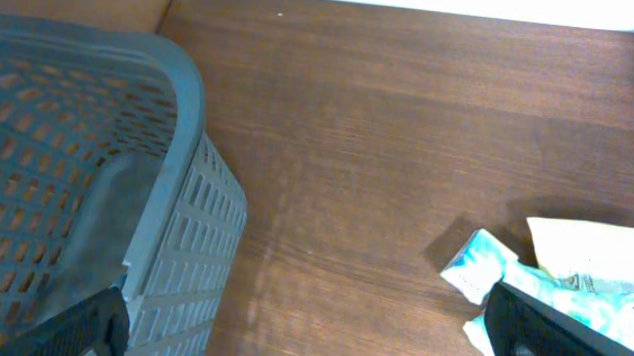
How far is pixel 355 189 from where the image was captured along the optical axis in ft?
1.641

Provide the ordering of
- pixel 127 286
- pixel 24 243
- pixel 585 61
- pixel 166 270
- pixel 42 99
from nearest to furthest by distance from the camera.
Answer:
pixel 127 286 < pixel 166 270 < pixel 42 99 < pixel 24 243 < pixel 585 61

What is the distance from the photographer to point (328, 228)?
0.489 metres

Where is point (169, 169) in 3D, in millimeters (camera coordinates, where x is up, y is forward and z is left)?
(5, 219, 90)

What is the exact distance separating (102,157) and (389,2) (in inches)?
19.12

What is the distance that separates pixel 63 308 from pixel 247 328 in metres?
0.233

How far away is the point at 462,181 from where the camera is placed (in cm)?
48.4

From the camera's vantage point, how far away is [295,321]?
46.0 centimetres

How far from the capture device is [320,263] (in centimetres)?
47.7

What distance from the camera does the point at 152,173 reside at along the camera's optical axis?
0.498 m

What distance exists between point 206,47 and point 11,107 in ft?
1.026

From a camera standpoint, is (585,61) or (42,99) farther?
(585,61)

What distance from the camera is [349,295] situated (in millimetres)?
461

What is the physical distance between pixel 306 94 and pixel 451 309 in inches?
13.91

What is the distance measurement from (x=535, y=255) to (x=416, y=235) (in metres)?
0.135

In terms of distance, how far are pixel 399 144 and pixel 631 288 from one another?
29.4 cm

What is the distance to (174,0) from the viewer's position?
645 millimetres

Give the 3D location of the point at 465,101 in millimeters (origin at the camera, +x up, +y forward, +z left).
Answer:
(107, 516, -209)

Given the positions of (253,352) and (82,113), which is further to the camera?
(253,352)

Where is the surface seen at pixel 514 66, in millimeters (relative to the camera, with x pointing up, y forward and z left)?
(158, 521, -281)

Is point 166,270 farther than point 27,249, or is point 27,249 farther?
point 27,249

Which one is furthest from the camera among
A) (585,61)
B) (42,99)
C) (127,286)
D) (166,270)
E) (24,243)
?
(585,61)

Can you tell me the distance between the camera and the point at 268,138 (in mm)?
540
